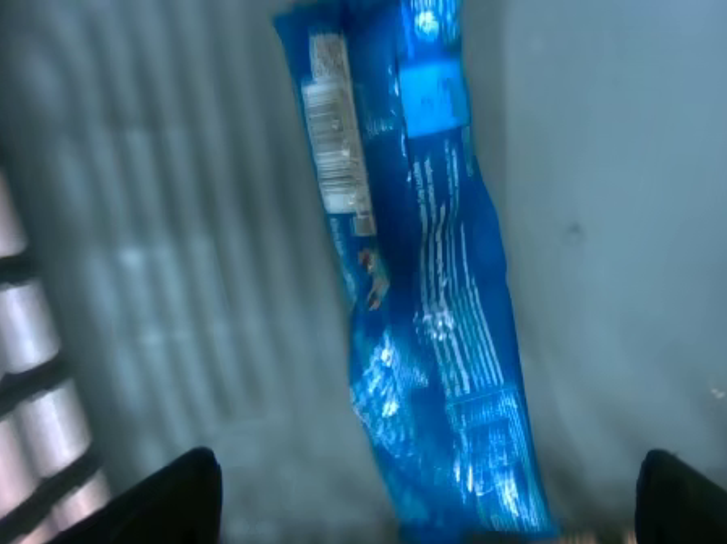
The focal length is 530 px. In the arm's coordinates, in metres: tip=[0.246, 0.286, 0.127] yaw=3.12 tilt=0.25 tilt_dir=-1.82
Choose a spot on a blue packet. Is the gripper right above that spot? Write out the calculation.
Blue packet: at (429, 308)
Going straight down, the gripper lands at: (407, 345)
Gap right in the picture: about 0.007 m
Gap up in the picture: about 0.013 m
Picture right, in the arm's axes = (cos(yaw), sin(yaw)) = (cos(3.12), sin(3.12)) = (-1.000, 0.022)
Picture up, in the arm's axes = (-sin(yaw), cos(yaw)) = (-0.022, -1.000)
Move = gap right * picture right + gap up * picture up = 0.007 * (-1.000, 0.022) + 0.013 * (-0.022, -1.000) = (-0.007, -0.013) m
Target = tip + move = (0.246, 0.286) + (-0.007, -0.013) = (0.239, 0.273) m
Distance to move = sqrt((-0.007)^2 + (-0.013)^2) = 0.015 m
Lined up (within 0.02 m)? 0.015 < 0.02, so yes
